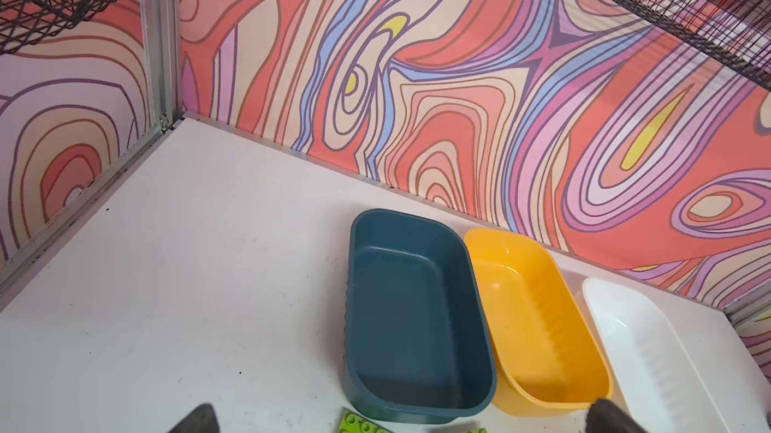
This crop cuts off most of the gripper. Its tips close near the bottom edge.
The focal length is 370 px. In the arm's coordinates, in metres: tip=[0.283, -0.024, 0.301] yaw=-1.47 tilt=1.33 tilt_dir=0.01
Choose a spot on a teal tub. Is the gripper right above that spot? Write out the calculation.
Teal tub: pixel (415, 316)
Where the gripper would land: below the picture
Error right in the picture ≈ 0.138 m
Error up in the picture ≈ 0.242 m
Picture right, in the arm's axes = (cos(yaw), sin(yaw)) = (cos(-1.47), sin(-1.47)) = (0.101, -0.995)
Picture up, in the arm's axes = (-sin(yaw), cos(yaw)) = (0.995, 0.101)
Move = error right × picture right + error up × picture up = 0.138 × (0.101, -0.995) + 0.242 × (0.995, 0.101) = (0.255, -0.113) m
Goal = tip + move = (0.283, -0.024) + (0.255, -0.113) = (0.538, -0.137) m
Distance to move = √(0.255² + (-0.113)²) = 0.279 m
Lined up (within 0.02 m)? 0.279 ≥ 0.02, so no
